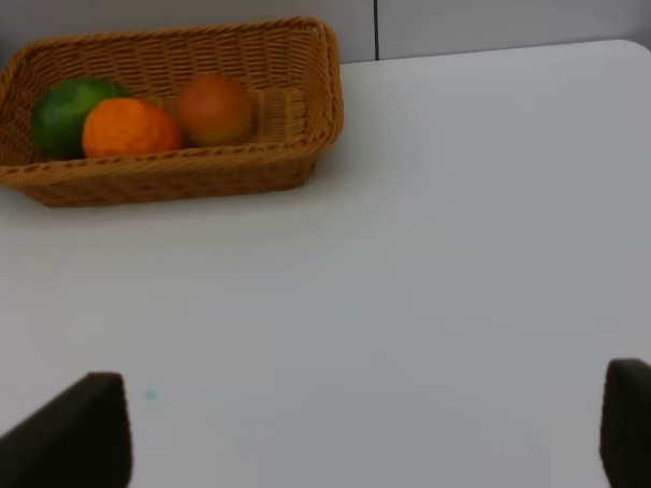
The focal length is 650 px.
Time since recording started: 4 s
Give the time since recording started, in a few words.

4 seconds

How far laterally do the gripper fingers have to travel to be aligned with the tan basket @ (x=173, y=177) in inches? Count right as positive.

-4.9

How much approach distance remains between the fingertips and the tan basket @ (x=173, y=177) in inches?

15.2

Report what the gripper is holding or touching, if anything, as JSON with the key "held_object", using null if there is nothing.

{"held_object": null}

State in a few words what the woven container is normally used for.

Holding or carrying items

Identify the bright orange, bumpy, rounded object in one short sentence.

It looks like an orange citrus fruit, such as a mandarin.

